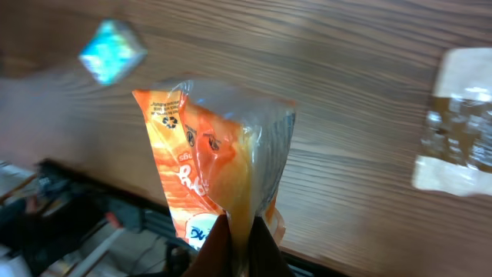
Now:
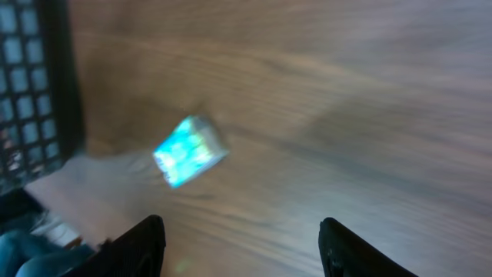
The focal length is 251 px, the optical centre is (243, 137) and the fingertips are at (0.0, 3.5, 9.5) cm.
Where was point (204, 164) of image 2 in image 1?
[128, 59]
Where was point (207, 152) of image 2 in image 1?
[129, 49]
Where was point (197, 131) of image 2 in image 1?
[118, 31]
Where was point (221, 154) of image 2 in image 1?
[143, 52]
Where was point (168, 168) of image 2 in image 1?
[96, 66]
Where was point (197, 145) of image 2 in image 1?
[120, 44]
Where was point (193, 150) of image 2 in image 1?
[117, 48]
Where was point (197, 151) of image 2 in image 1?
[120, 49]
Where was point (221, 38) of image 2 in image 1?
out of view
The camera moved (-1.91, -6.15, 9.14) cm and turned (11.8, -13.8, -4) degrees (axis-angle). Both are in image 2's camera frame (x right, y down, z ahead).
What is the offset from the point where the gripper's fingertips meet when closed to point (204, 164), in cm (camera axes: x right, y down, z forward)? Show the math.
Match in image 1: (128, 59)
Lens distortion: small
Corrected for the turn = (128, 59) rotated by (-11.8, 13.8, 4) degrees = (202, 112)
Shift in y = 112 - 164 = -52 px
Pixels from centre = 112 - 137 = -25 px
Depth = (focal length × move down - pixels from centre × move ahead) / shift = (251 × (-6.15) - (-25) × 9.14) / (-52) = (-1543.65 - (-228.5)) / (-52) = -1315.15 / (-52) = 25.3 cm
Right of the camera = (x - centre x) × depth / focal length = (204 - 243) × 25.3 / 251 = -3.9 cm
Down from the camera = (y - centre y) × depth / focal length = (164 - 137) × 25.3 / 251 = 2.7 cm
Offset = (right, down, depth) - fingertips = (-3.9, 2.7, 25.3) - (0.0, 3.5, 9.5) = (-3.9, -0.8, 15.8) cm
Would closing now pinch that exact spot? no
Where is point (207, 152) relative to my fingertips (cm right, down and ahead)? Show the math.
Match in image 1: (129, 49)
Lens distortion: small
Corrected for the turn = (129, 49) rotated by (-11.8, 13.8, 4) degrees = (203, 103)
Shift in y = 103 - 152 = -49 px
Pixels from centre = 103 - 137 = -34 px
Depth = (focal length × move down - pixels from centre × move ahead) / shift = (251 × (-6.15) - (-34) × 9.14) / (-49) = (-1543.65 - (-310.76)) / (-49) = -1232.89 / (-49) = 25.2 cm
Right of the camera = (x - centre x) × depth / focal length = (207 - 243) × 25.2 / 251 = -3.6 cm
Down from the camera = (y - centre y) × depth / focal length = (152 - 137) × 25.2 / 251 = 1.5 cm
Offset = (right, down, depth) - fingertips = (-3.6, 1.5, 25.2) - (0.0, 3.5, 9.5) = (-3.6, -2.0, 15.7) cm
Would closing now pinch that exact spot? no
